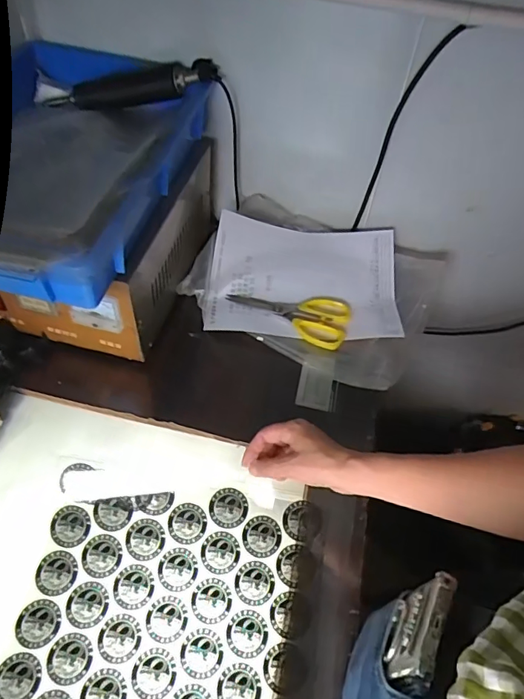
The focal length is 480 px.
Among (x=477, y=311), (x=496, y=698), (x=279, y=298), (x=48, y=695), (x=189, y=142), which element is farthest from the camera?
(x=477, y=311)

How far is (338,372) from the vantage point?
2.184 feet

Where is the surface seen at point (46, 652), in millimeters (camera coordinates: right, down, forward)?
(-204, 286, 457)

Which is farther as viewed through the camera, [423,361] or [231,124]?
[423,361]

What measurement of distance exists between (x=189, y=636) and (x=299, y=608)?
0.112 metres

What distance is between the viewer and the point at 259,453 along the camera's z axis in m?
0.523

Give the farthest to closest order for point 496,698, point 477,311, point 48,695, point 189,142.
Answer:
point 477,311, point 189,142, point 48,695, point 496,698

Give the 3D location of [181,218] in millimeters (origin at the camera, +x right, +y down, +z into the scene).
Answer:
(-123, -200, 743)

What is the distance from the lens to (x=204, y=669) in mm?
457

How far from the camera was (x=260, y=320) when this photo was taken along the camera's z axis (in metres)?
0.717

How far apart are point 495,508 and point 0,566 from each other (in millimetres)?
478

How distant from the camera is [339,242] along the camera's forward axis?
0.796 m

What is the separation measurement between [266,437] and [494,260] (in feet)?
1.812

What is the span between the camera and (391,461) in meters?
0.436

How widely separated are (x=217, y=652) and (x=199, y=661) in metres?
0.018

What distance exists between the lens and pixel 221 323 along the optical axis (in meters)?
0.708

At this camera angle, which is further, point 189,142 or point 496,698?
point 189,142

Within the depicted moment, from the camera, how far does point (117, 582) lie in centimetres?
49.3

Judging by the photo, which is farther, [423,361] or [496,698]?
[423,361]

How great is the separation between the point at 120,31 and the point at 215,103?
16.1 centimetres

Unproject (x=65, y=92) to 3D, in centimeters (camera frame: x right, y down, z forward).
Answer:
(-27.9, -36.4, 68.6)

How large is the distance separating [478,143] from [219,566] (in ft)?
2.161

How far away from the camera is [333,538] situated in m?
0.612
